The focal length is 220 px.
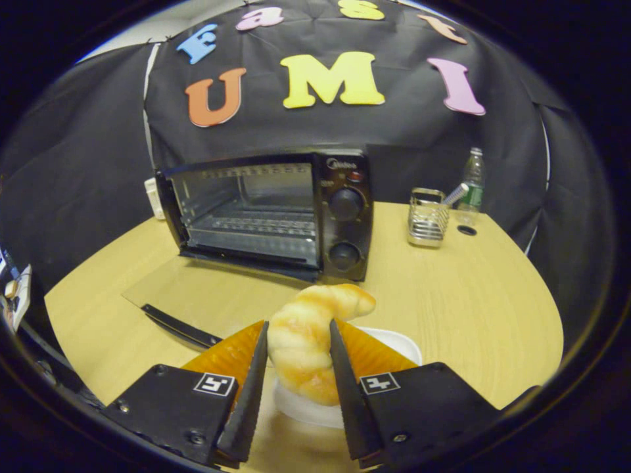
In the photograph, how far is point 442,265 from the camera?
0.319 meters

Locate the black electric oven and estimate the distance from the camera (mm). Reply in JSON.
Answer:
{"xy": [276, 209], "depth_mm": 467}

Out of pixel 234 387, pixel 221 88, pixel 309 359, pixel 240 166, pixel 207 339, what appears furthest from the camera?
pixel 221 88

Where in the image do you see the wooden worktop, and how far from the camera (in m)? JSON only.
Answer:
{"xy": [467, 302], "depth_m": 0.233}

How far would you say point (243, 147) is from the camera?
2.417 ft

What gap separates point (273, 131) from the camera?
69.7 cm

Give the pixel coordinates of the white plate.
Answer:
(394,345)

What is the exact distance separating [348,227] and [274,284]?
145mm

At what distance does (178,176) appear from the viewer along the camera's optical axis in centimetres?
27.4

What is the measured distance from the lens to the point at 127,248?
0.414 m

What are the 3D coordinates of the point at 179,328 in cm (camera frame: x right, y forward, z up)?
(-14.3, 17.2, -11.1)

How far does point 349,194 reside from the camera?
21.9 cm

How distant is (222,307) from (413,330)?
0.813 feet

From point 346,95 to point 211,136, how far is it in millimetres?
572

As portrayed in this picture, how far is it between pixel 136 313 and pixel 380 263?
41.5 centimetres

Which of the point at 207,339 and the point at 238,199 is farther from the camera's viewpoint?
the point at 238,199

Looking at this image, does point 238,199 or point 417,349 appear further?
point 238,199

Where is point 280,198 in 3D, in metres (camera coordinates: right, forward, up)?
(-0.078, 0.475, 0.100)

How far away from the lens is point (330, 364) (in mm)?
104

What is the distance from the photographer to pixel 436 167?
596 mm
